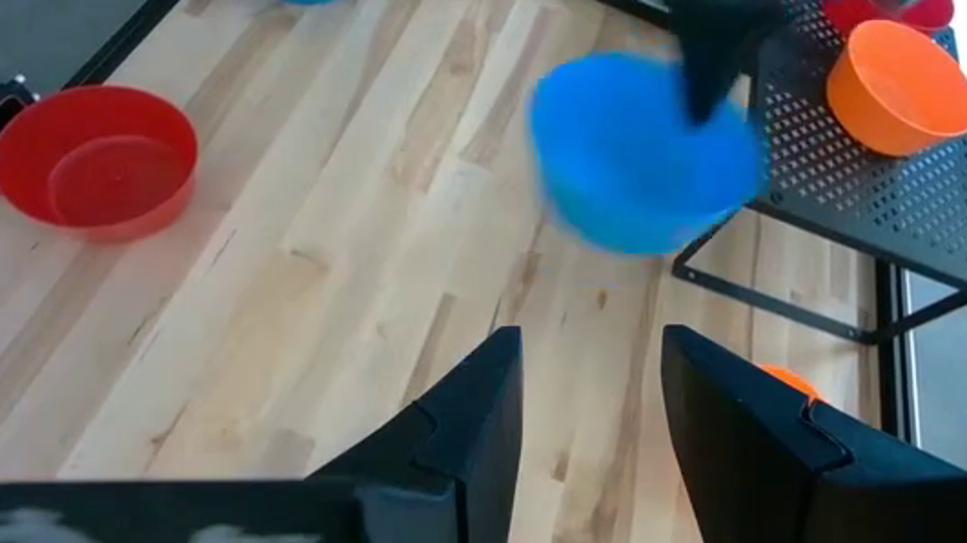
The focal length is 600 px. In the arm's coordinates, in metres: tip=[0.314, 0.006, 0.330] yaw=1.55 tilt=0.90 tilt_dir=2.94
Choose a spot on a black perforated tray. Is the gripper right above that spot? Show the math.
Black perforated tray: pixel (825, 170)
Where the gripper would land: (450, 529)
Offset right in the picture ≈ 0.257 m
Offset up in the picture ≈ 0.249 m
Picture right, in the arm's axes = (cos(yaw), sin(yaw)) = (cos(1.55), sin(1.55)) = (0.021, 1.000)
Picture up, in the arm's axes = (-sin(yaw), cos(yaw)) = (-1.000, 0.021)
Move = offset right * picture right + offset up * picture up = 0.257 * (0.021, 1.000) + 0.249 * (-1.000, 0.021) = (-0.244, 0.262) m
Goal = tip + move = (0.314, 0.006) + (-0.244, 0.262) = (0.070, 0.268) m
Distance to move = sqrt((-0.244)^2 + 0.262^2) = 0.358 m
Lined up (within 0.02 m)? 0.358 >= 0.02, so no
